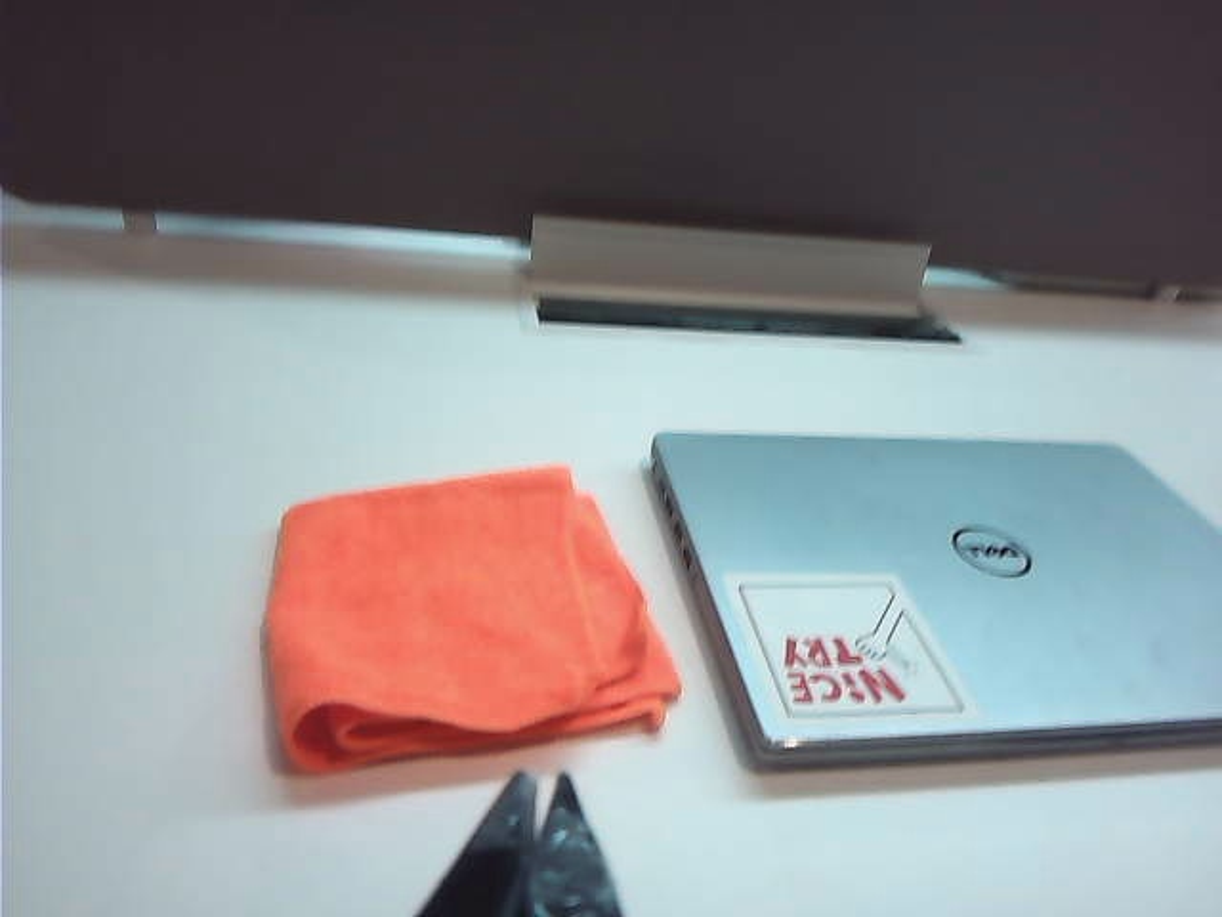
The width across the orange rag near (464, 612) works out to 0.158 m.
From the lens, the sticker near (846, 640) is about 0.383 m away.
